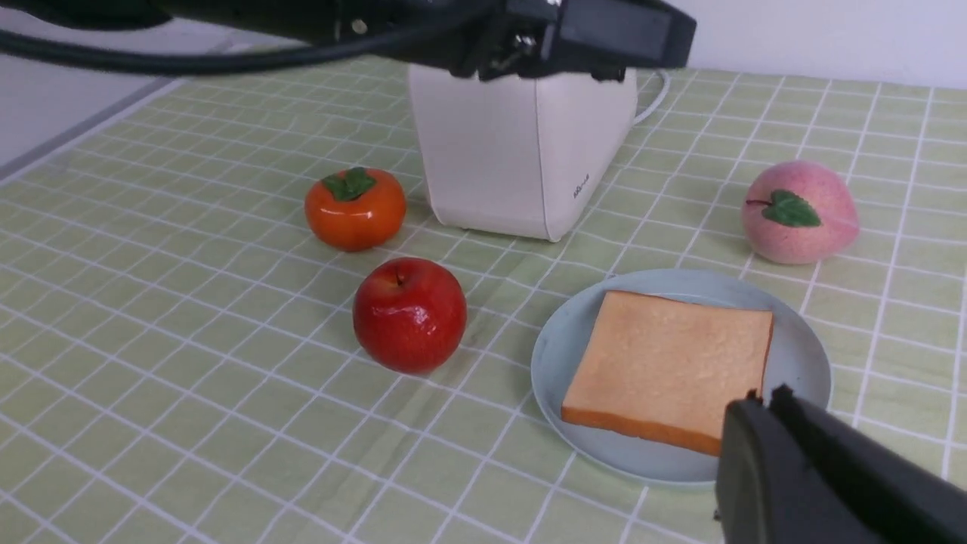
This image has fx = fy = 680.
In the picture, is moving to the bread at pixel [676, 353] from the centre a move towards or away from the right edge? Towards
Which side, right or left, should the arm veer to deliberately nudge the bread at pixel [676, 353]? Right
